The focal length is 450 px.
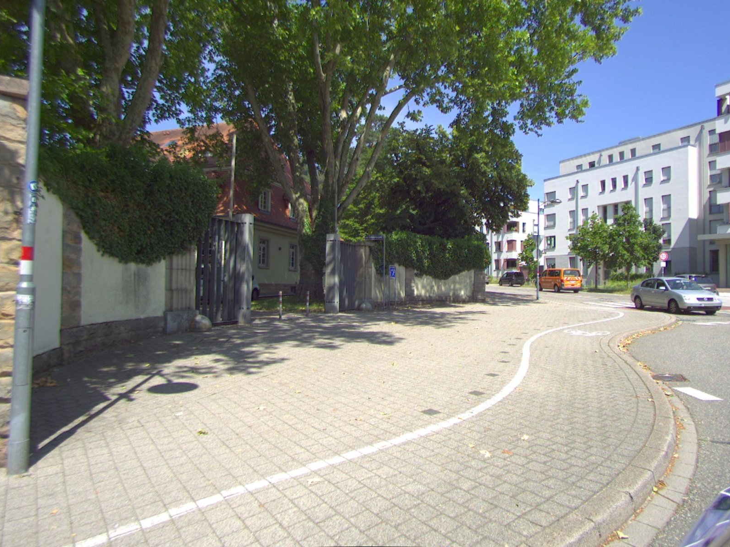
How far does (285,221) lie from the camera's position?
3299 centimetres

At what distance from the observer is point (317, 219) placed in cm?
2162

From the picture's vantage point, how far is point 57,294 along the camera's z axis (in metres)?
6.71

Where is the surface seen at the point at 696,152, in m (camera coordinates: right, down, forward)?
(33.31, -11.68, 44.97)

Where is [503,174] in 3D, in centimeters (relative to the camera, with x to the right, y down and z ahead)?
(811, -557, 2637)

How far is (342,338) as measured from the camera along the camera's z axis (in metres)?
9.79

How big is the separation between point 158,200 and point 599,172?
55.6m

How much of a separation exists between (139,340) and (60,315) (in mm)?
2350

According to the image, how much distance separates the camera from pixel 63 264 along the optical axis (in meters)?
6.92

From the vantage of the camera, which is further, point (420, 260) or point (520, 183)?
point (520, 183)

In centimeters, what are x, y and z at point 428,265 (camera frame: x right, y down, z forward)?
(318, -36, 2263)

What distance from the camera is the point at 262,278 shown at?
101 feet

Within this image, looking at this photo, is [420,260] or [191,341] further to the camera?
[420,260]

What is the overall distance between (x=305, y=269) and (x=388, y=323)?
29.7 ft

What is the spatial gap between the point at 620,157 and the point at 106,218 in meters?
57.8

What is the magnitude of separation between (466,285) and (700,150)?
38.0 metres

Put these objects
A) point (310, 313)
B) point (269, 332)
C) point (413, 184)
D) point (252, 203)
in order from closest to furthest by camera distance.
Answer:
point (269, 332) → point (310, 313) → point (413, 184) → point (252, 203)

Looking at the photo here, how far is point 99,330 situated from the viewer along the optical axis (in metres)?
7.91

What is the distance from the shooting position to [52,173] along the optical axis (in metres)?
6.44

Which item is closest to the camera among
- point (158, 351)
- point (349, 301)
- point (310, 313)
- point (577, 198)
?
point (158, 351)

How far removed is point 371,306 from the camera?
19335 millimetres

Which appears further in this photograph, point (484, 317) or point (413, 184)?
point (413, 184)

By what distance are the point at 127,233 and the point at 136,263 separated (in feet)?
2.23
